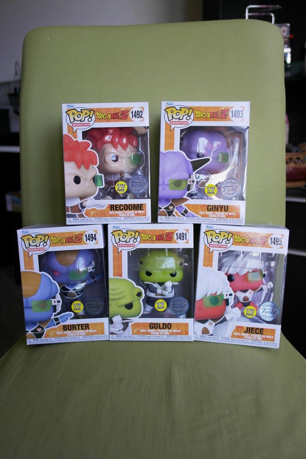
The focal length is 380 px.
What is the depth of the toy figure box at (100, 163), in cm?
55.7
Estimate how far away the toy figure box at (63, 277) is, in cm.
56.7
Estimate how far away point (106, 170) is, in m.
0.513
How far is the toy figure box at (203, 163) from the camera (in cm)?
54.8
